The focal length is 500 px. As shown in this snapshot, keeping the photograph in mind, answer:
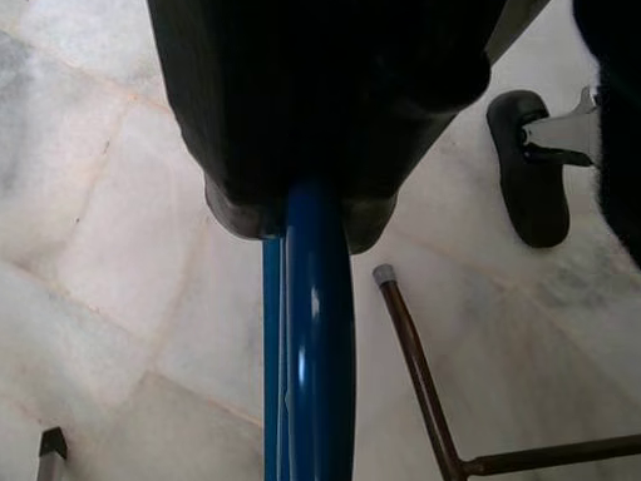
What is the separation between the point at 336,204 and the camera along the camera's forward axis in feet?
0.243

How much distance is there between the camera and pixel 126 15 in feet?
1.950

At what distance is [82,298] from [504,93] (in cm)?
56.1

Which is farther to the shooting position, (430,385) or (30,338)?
(30,338)

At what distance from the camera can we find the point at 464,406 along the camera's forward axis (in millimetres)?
605

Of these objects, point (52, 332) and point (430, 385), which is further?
point (52, 332)

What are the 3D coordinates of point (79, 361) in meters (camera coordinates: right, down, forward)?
(-0.286, 0.144, 0.574)

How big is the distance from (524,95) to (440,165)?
0.128m

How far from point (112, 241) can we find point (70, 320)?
10.6cm

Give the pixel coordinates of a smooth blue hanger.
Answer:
(314, 380)

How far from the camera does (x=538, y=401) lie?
616 millimetres

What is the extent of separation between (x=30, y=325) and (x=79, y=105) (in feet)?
0.880

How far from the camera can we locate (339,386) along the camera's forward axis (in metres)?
0.065

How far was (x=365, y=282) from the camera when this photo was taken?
23.46 inches

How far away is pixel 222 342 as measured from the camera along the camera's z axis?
0.586 metres

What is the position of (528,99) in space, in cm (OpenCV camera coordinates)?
(24.4, -16.5, 61.4)

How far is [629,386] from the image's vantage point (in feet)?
2.051
